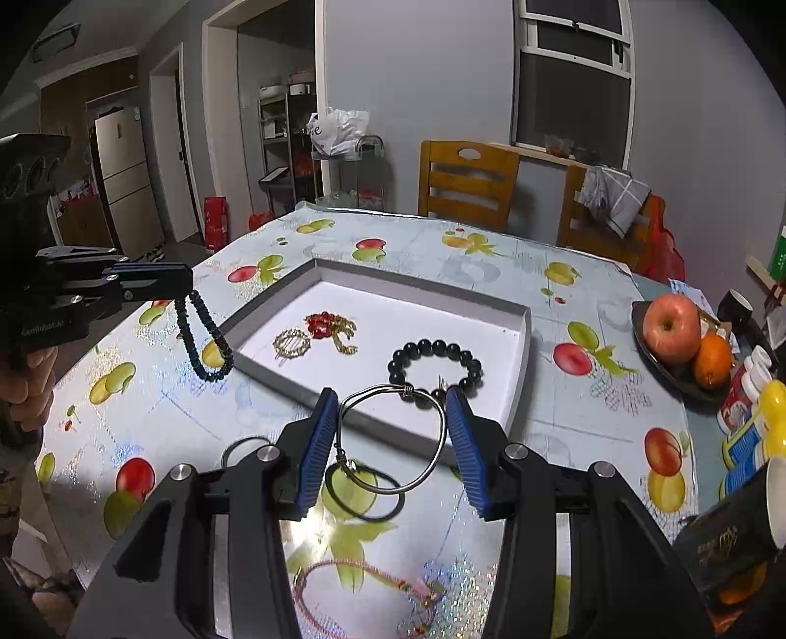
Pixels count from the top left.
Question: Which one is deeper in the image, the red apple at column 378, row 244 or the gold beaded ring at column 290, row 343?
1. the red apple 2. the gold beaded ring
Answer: 1

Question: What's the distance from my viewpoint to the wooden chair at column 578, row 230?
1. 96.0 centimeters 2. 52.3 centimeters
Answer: 1

